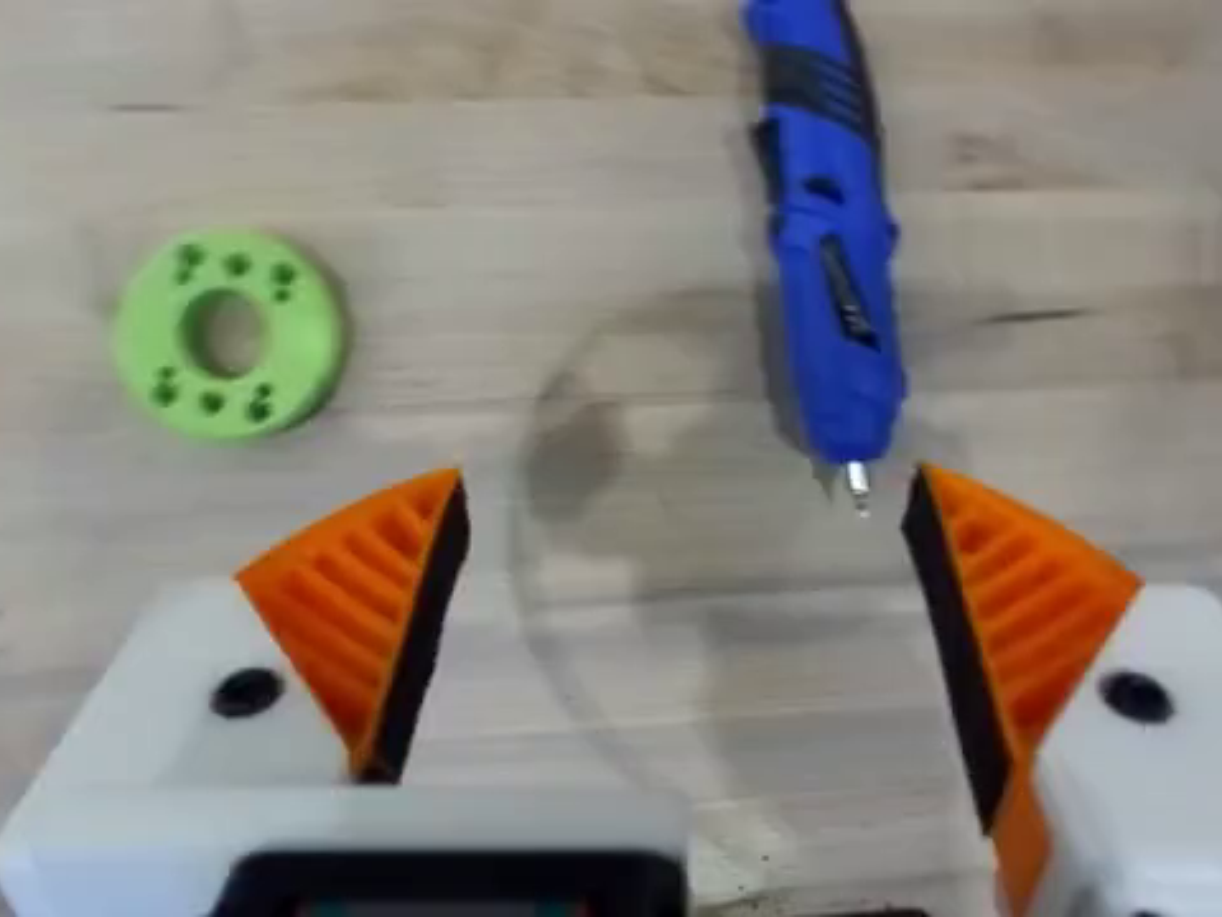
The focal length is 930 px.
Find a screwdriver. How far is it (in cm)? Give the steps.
Position in the image: (818, 131)
Edge pixels: (777, 262), (895, 243)
Apparent span = √((895 − 777)² + (262 − 243)²) = 120 px
Actual span ≈ 4.9 cm
Depth = focal length × actual span / apparent span = 930 × 4.9 / 120 = 38.0 cm
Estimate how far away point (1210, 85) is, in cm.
42.2
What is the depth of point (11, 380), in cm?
39.7
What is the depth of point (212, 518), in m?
0.405
